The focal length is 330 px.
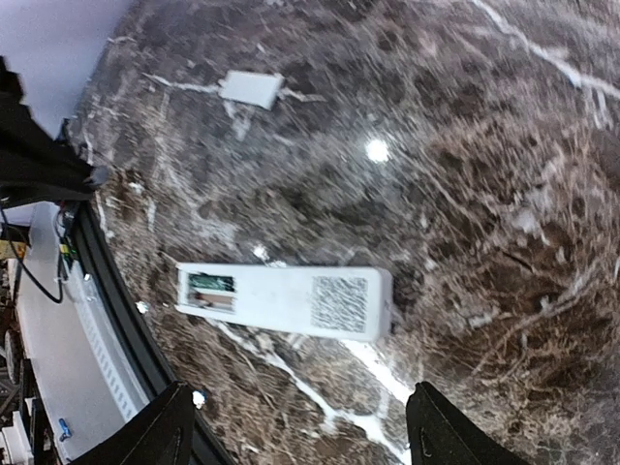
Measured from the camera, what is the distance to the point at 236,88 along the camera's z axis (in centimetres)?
24.3

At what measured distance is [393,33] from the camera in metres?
0.18

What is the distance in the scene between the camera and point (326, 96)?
0.649 feet

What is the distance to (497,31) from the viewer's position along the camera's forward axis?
14.0 cm

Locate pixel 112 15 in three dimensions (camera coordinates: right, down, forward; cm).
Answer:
(-35.3, -40.7, 46.1)

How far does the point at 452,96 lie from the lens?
6.08 inches

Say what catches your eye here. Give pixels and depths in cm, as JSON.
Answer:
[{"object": "remote control", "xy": [286, 301], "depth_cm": 17.2}, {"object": "cover", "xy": [251, 89], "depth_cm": 23.3}]

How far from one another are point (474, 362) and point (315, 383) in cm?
9.0

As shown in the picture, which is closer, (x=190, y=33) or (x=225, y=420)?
(x=225, y=420)

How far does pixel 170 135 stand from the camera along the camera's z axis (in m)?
0.29

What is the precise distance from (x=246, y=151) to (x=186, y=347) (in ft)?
0.52

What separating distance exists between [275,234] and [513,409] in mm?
168

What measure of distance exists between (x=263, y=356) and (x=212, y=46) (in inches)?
10.76

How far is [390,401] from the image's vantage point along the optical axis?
0.509 ft

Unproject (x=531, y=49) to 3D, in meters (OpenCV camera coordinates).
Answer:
(0.124, -0.099, 0.130)

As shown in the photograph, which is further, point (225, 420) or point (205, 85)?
point (205, 85)

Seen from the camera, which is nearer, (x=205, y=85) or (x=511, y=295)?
(x=511, y=295)

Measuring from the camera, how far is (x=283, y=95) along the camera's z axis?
0.714ft
